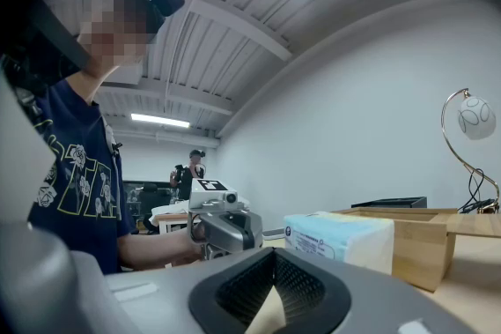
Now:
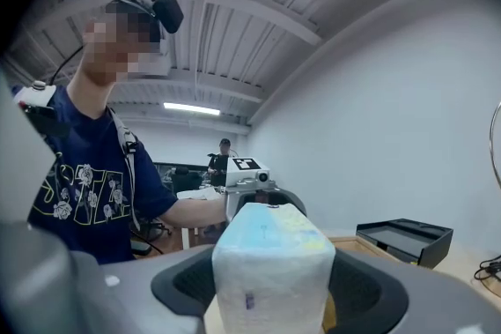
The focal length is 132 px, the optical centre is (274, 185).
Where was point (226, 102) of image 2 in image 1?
[195, 115]
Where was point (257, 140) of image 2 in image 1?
[227, 153]
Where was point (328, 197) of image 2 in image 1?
[306, 199]
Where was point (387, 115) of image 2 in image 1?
[353, 121]
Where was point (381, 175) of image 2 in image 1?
[352, 173]
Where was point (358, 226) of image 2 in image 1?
[352, 206]
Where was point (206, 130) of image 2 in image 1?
[174, 144]
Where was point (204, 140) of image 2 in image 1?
[172, 154]
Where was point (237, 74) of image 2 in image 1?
[208, 86]
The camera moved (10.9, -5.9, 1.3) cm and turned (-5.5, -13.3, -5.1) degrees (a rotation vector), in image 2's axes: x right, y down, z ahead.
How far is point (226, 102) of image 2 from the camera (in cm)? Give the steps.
Same point in image 1: (195, 115)
Lens distortion: too large to triangulate
Estimated depth ≈ 315.7 cm
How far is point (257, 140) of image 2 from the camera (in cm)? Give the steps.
Same point in image 1: (227, 153)
Lens distortion: small
Without the rotation = (227, 153) rotated by (5.5, 13.3, 5.1) degrees = (262, 139)
Disparity in x = 262 - 257 = 5 px, too small to triangulate
Estimated depth ≈ 307.2 cm
